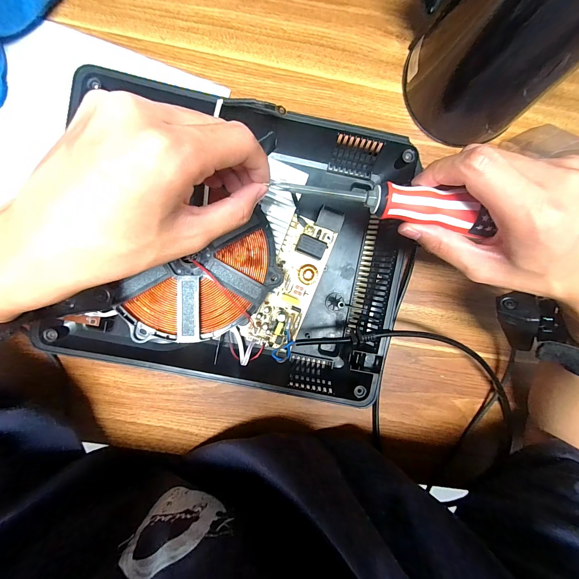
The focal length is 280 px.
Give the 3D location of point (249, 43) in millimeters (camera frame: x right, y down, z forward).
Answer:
(-46, -282, 323)

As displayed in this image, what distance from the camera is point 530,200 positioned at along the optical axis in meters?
0.151

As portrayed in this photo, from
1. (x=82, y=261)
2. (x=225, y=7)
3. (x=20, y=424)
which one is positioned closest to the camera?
(x=82, y=261)

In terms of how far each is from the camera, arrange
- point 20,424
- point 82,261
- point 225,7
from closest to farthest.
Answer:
point 82,261 → point 20,424 → point 225,7

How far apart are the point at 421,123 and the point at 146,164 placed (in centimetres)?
35.3

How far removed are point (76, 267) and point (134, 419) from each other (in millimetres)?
267

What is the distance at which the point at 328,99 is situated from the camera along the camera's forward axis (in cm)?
33.1

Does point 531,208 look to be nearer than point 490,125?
Yes

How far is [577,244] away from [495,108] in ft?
0.748

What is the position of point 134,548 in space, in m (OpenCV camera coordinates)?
(-0.114, 0.192, 0.209)

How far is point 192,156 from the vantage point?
0.126m

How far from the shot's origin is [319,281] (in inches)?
12.52

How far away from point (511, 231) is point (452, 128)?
0.254 meters

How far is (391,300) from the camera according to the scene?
284mm

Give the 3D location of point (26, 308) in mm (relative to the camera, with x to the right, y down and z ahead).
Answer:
(-142, 10, 152)

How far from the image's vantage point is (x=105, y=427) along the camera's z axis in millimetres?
332

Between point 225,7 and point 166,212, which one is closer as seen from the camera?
point 166,212

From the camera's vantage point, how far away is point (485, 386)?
0.351 meters

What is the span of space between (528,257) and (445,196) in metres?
0.062

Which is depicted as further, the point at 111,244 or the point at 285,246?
the point at 285,246

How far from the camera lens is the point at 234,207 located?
180mm

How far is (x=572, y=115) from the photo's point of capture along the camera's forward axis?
0.354 meters

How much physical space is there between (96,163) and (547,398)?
0.408 metres
